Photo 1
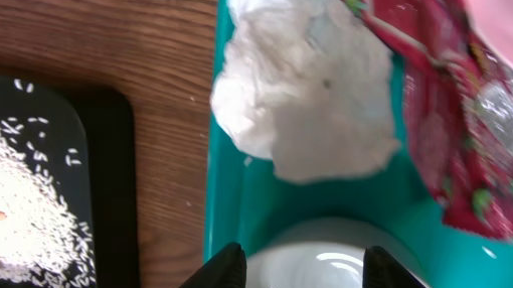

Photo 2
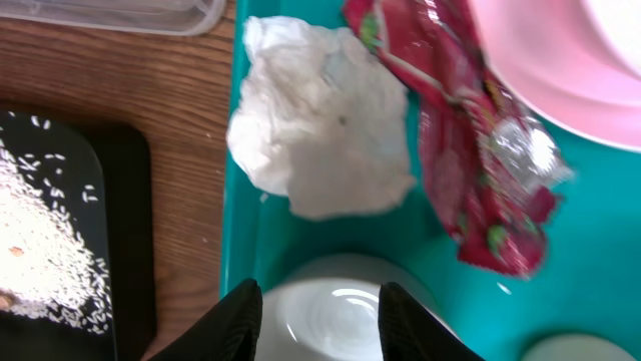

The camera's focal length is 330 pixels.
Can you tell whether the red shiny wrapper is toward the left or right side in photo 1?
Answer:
Right
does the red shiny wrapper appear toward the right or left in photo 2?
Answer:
Right
